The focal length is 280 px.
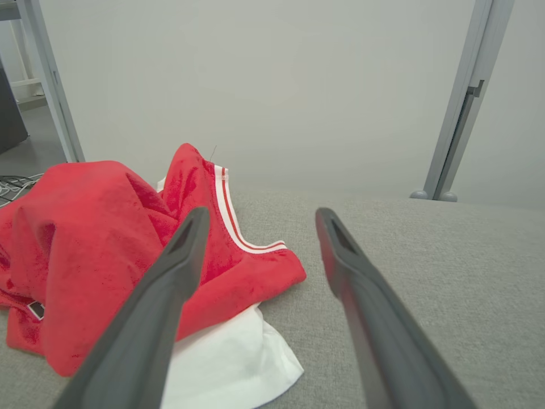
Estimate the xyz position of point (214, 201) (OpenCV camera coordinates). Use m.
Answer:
(-0.065, -0.003, 0.313)

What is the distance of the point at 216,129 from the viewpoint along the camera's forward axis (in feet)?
2.308

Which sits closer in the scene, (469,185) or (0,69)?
(469,185)

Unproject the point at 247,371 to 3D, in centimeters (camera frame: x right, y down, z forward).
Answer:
(-1.6, 11.2, 18.8)

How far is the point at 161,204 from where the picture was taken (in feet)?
0.857

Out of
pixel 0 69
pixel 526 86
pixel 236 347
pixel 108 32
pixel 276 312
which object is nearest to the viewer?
pixel 236 347

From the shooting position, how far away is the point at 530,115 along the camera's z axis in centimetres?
55.8

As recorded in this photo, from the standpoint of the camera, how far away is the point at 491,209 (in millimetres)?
387

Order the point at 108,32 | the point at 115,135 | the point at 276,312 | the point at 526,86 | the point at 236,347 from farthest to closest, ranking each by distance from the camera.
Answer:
1. the point at 115,135
2. the point at 108,32
3. the point at 526,86
4. the point at 276,312
5. the point at 236,347

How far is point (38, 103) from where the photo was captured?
262.2 centimetres

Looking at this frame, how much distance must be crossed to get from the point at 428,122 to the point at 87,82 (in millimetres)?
844

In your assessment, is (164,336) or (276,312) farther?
(276,312)

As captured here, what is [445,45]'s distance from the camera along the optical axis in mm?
525

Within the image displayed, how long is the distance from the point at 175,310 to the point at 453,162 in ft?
2.400

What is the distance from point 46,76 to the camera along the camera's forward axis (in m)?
0.731

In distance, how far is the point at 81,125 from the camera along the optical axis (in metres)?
0.775

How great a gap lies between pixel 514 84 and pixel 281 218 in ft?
1.874

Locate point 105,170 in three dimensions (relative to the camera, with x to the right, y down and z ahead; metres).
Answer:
(-0.140, -0.028, 0.230)

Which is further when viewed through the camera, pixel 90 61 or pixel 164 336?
pixel 90 61

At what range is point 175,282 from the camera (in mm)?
75

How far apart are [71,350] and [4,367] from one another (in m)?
0.097

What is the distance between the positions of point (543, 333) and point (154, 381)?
0.283 meters

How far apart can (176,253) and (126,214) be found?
147 millimetres
